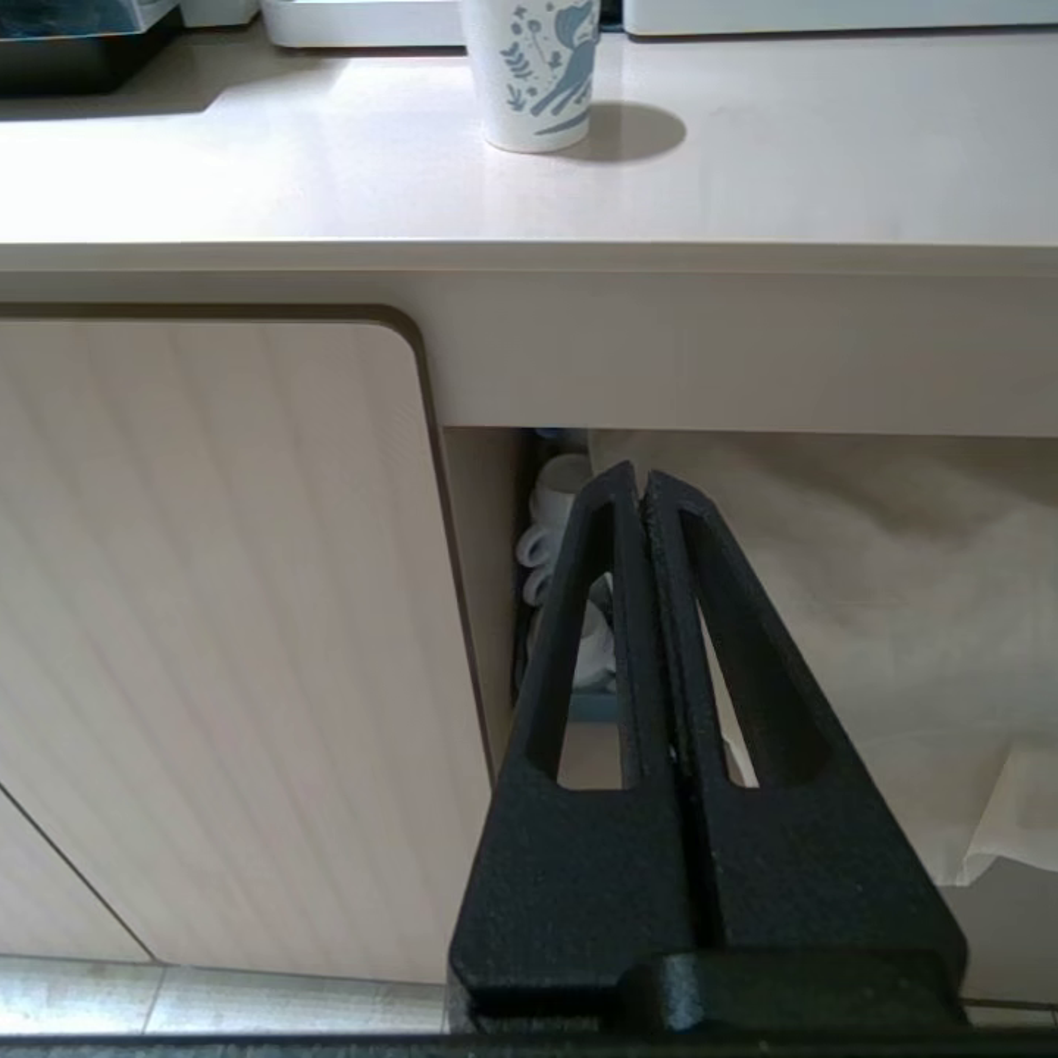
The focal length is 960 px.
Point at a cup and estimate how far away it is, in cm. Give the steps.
Pixel: (520, 115)
Opposite edges: (473, 76), (592, 76)
Apparent span = 592 - 473 = 119 px
Real span ~ 5.5 cm
Distance = focal length * real span / apparent span = 960 * 5.5 / 119 = 44.4 cm
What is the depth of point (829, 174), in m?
0.438
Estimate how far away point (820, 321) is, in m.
0.423
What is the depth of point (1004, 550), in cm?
68.1
